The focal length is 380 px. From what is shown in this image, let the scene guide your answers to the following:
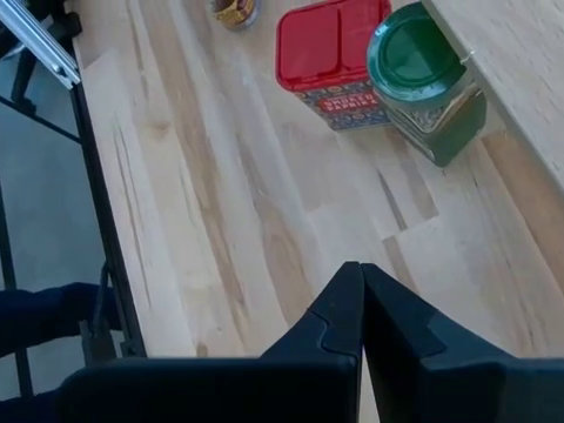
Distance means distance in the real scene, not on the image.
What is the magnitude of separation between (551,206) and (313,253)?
0.517 ft

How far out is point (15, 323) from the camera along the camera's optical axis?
0.878 metres

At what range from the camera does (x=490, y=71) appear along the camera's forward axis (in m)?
0.101

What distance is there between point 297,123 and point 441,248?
143 mm

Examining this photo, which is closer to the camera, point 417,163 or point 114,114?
point 417,163

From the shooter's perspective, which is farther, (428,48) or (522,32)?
(428,48)

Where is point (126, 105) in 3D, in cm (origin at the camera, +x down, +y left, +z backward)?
(-10.5, 15.1, -39.2)

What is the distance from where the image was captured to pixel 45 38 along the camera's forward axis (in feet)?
1.385

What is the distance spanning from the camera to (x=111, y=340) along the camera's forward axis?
1.093 ft

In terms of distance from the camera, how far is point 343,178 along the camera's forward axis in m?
0.275

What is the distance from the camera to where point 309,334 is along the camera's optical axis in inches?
2.55

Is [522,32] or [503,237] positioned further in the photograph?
[503,237]

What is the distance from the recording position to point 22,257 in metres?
1.663

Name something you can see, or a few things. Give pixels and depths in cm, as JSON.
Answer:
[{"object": "red paprika tin", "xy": [333, 61], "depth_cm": 19.9}, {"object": "green-lidded jar", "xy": [418, 73], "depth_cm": 15.3}]

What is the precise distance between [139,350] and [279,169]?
200 millimetres

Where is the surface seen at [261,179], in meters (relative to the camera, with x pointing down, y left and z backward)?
(-0.026, 0.015, -0.308)

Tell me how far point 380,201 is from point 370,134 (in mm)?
49

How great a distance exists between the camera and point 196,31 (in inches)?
14.17
